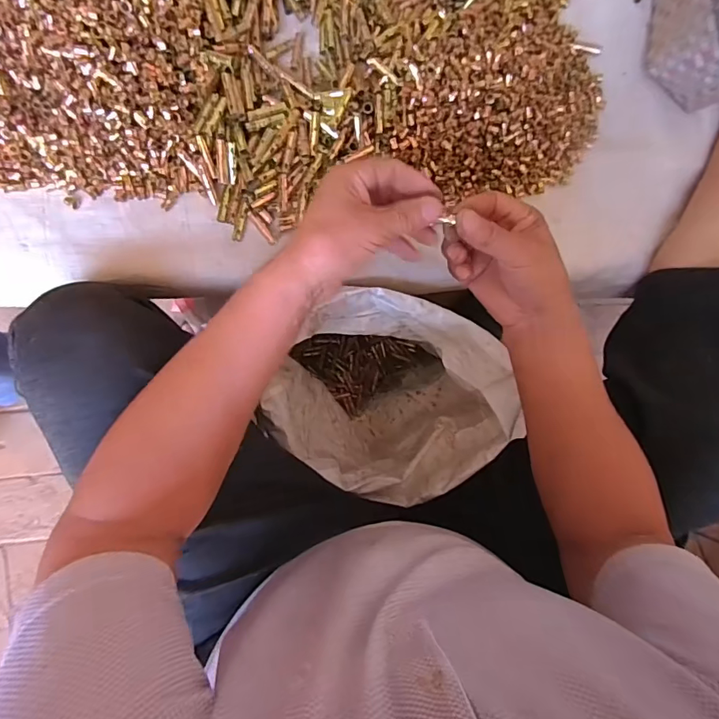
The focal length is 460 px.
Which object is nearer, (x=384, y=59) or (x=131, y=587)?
(x=131, y=587)

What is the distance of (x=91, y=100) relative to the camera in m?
0.407

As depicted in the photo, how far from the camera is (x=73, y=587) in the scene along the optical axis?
0.856ft

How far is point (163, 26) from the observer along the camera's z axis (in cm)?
41.5

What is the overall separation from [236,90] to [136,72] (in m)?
0.087

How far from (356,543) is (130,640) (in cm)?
19.3

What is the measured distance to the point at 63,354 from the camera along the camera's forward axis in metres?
0.348

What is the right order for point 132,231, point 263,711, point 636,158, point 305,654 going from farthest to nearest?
point 636,158, point 132,231, point 305,654, point 263,711

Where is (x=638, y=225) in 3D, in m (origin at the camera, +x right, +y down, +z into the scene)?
(0.315, -0.152, 0.523)

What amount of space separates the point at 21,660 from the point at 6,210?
0.385m

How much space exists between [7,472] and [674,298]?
3.369 ft

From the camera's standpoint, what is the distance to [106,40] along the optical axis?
39.7cm

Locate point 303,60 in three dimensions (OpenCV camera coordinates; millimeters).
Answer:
(-58, -314, 486)

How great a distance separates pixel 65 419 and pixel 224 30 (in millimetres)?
386

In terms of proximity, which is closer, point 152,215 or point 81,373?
point 81,373

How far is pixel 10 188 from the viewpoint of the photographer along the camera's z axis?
0.433m

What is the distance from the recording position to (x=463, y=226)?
1.212 ft

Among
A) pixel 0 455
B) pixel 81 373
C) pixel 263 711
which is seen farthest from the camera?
pixel 0 455

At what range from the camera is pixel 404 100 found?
466 millimetres

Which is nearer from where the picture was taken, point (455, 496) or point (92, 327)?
point (92, 327)

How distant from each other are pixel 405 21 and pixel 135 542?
53.7 centimetres

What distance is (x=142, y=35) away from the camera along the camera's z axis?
409mm

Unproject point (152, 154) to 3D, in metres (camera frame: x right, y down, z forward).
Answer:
(-0.196, -0.195, 0.439)
